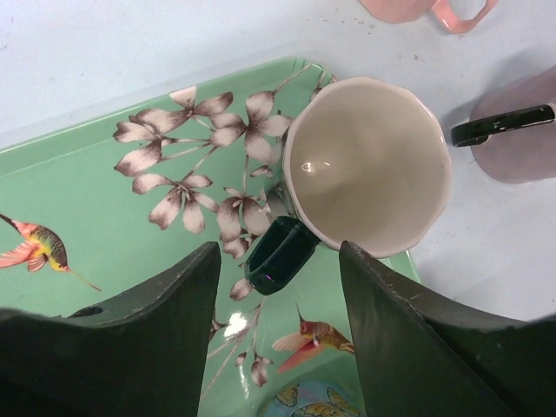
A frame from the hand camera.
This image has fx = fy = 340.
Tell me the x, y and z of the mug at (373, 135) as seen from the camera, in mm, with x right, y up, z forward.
54, 44, 199
